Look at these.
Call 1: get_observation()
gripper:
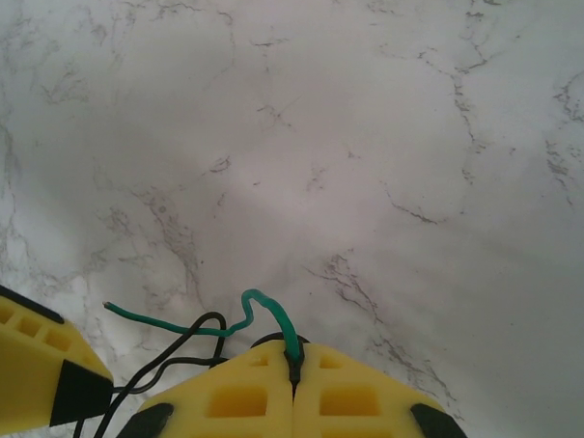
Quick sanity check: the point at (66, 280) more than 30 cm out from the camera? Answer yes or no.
No.
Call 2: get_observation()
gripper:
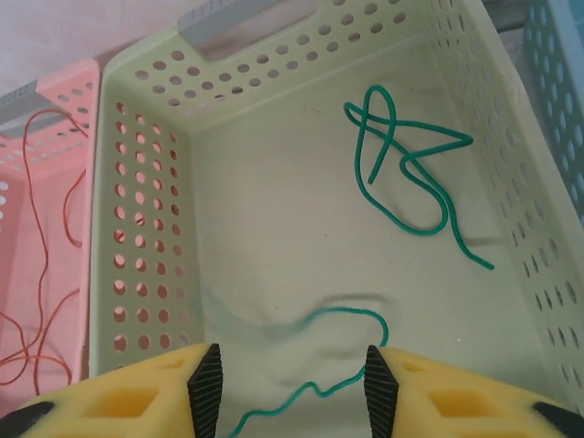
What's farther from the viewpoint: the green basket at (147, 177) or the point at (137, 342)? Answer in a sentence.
It's the green basket at (147, 177).
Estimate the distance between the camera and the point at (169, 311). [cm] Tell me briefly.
23.4 cm or so.
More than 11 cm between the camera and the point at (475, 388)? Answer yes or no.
No.
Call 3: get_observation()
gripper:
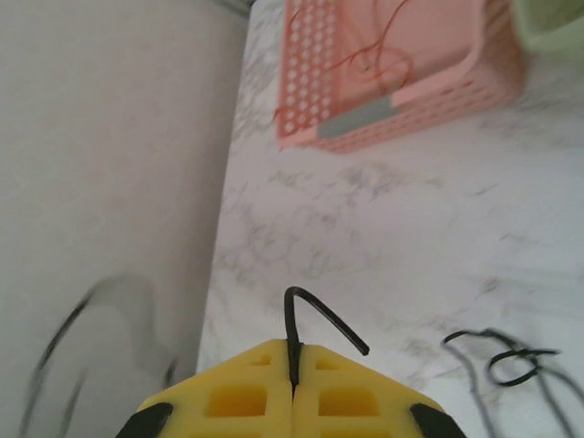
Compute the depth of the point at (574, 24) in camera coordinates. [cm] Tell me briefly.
About 18.1 cm.
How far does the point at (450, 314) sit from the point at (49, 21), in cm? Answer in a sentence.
The distance is about 64.9 cm.
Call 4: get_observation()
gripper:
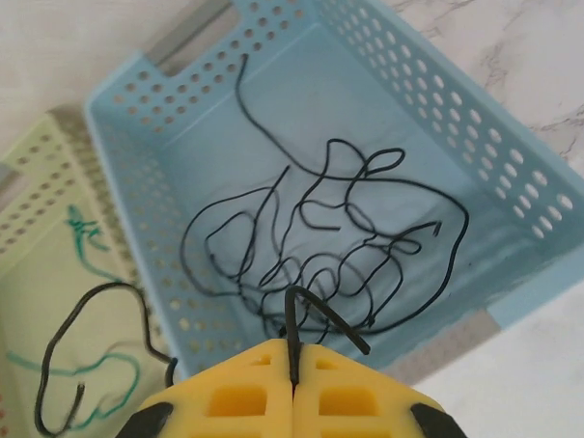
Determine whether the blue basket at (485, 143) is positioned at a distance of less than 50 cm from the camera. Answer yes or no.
Yes.
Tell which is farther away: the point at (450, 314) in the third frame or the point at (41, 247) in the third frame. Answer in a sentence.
The point at (41, 247) in the third frame lies farther out.
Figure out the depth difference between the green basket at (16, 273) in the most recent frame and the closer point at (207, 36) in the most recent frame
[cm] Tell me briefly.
About 8.6 cm.
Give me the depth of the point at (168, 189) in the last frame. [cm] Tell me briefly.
32.7 cm.
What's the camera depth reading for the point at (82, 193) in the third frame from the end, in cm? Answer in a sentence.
The depth is 34.1 cm.
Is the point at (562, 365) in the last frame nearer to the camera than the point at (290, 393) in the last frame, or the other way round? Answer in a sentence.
The point at (290, 393) in the last frame sits closer.
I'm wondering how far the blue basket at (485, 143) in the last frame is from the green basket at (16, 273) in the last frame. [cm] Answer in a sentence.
That's roughly 44.3 cm.
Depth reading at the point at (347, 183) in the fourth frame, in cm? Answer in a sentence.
The point at (347, 183) in the fourth frame sits about 28.4 cm away.
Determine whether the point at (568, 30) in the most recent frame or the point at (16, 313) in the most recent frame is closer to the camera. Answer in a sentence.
That would be the point at (568, 30) in the most recent frame.
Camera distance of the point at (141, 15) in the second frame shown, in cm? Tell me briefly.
27.1 cm, roughly.
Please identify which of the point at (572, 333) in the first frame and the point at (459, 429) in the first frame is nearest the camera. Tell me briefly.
Closer: the point at (459, 429) in the first frame
